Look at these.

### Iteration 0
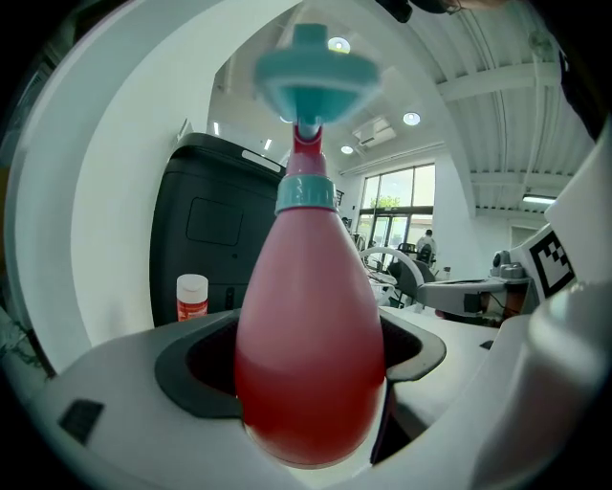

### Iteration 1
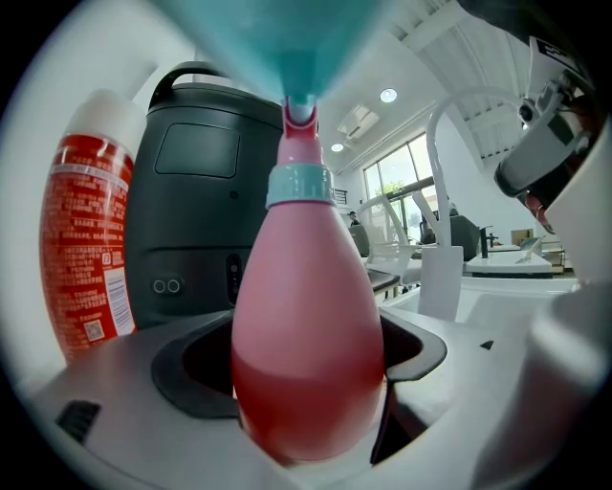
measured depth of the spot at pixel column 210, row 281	0.2 m
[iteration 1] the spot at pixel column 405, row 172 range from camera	4.2 m
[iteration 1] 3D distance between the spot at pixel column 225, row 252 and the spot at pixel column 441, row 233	0.3 m
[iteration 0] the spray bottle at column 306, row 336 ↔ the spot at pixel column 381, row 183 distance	6.6 m
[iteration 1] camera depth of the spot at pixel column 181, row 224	0.2 m
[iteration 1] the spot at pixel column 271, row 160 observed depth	0.3 m
